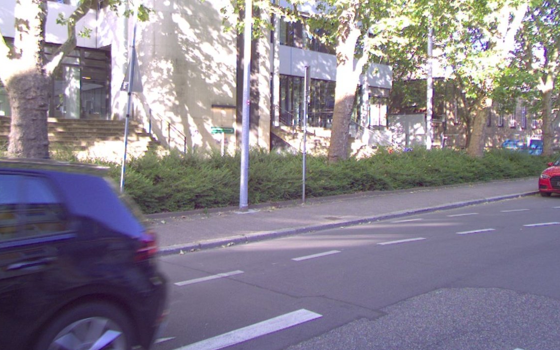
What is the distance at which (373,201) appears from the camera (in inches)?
501

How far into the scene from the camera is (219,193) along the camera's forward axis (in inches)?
413

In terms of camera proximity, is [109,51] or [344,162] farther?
[109,51]

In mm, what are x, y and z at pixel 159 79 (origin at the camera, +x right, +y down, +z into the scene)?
(-4708, -3556, 18527)

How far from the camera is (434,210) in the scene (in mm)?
12510

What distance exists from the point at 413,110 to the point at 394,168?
108ft

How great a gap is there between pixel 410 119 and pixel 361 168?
34859 millimetres

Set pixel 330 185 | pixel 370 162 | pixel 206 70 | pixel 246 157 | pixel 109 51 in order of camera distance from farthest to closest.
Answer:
pixel 109 51 > pixel 206 70 > pixel 370 162 > pixel 330 185 > pixel 246 157

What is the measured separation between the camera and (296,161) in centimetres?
1381

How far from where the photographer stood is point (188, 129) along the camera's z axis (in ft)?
63.0

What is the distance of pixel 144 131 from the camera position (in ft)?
57.6

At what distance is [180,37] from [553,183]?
1371cm

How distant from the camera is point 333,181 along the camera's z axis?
519 inches

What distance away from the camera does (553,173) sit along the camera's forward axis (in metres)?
16.2

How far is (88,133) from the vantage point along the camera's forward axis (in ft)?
52.7

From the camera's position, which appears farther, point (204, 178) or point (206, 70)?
point (206, 70)

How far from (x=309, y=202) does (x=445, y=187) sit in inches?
267

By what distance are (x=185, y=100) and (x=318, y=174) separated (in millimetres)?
8030

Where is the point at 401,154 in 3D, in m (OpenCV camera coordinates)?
(4.22, -0.73, 17.69)

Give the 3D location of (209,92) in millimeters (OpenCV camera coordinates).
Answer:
(-2916, -3264, 19803)

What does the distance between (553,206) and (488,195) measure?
1.97 metres

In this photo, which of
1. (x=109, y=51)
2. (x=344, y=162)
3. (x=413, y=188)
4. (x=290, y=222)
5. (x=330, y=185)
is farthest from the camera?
(x=109, y=51)

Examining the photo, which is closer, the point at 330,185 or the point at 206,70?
the point at 330,185
